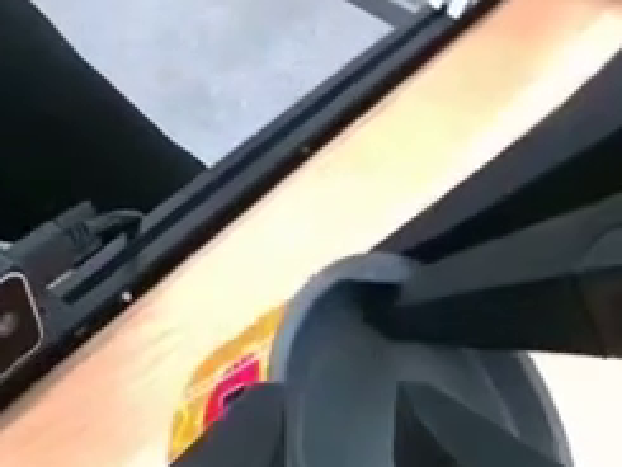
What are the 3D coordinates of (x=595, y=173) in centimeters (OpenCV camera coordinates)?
(4.5, -0.9, 13.4)

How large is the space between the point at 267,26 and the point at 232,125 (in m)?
0.297

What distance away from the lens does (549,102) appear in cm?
44.0

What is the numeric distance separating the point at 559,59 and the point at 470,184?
0.351 meters

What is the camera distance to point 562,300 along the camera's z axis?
5.02 inches

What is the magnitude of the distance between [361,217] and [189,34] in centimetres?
135.1

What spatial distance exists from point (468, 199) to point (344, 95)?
0.959 ft

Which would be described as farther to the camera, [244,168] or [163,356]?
[244,168]

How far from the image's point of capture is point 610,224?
0.405ft

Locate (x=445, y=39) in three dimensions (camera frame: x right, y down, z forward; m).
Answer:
(0.074, -0.107, 0.468)

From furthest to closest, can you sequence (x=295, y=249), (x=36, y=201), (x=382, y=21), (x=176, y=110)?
(x=382, y=21) > (x=176, y=110) > (x=36, y=201) > (x=295, y=249)

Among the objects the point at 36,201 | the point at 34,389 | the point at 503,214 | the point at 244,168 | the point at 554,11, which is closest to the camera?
the point at 503,214

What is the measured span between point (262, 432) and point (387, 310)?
59 millimetres

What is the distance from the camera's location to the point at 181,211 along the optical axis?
365 millimetres

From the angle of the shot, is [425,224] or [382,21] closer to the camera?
[425,224]

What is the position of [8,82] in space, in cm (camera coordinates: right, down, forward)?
(-22.5, -11.2, 60.9)

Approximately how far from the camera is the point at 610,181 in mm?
136

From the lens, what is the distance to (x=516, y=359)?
0.151 m

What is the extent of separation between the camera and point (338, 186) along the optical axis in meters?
0.388

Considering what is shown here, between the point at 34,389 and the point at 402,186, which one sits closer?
the point at 34,389

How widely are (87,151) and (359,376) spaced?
53.7 centimetres

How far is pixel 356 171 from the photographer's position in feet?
1.296

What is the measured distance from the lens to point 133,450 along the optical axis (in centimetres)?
29.2
